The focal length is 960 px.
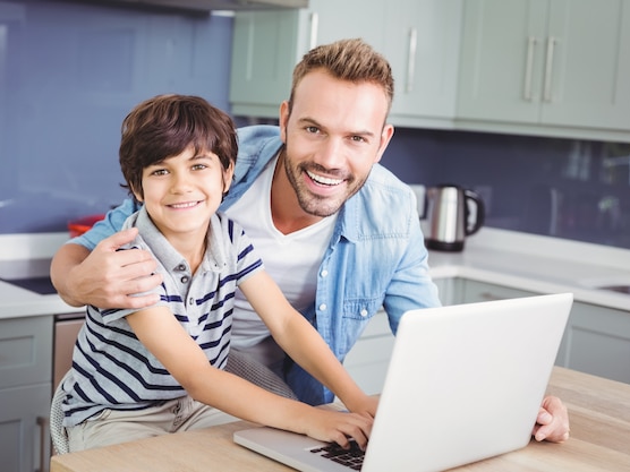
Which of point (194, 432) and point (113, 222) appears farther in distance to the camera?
point (113, 222)

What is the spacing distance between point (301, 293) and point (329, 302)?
0.08m

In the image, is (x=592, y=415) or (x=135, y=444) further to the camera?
(x=592, y=415)

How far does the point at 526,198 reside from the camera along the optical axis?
3.99 meters

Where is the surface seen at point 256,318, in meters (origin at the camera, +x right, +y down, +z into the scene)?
(-0.13, 0.18, 2.13)

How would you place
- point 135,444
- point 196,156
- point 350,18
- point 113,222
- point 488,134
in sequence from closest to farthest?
point 135,444 < point 196,156 < point 113,222 < point 350,18 < point 488,134

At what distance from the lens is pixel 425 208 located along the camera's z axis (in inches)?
165

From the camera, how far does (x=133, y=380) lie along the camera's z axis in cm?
170

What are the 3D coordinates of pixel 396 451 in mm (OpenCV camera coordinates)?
(107, 284, 1273)

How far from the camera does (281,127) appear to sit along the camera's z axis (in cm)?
203

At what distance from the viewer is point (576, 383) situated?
1904 mm

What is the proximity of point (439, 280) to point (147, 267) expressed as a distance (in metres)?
1.96

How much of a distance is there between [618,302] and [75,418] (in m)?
1.87

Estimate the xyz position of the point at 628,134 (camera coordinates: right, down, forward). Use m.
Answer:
(1.09, -0.36, 3.37)

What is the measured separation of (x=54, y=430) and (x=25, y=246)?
4.73 ft

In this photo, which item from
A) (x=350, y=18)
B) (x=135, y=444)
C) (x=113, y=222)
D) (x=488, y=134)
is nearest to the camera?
(x=135, y=444)

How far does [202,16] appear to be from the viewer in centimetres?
344

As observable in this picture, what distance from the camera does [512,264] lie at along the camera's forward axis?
11.8ft

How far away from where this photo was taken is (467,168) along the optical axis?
4.23 meters

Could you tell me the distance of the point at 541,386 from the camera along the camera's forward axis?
1490 millimetres

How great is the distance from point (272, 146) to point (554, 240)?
201 centimetres

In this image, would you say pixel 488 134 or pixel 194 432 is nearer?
pixel 194 432

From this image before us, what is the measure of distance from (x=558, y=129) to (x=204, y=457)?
254 cm
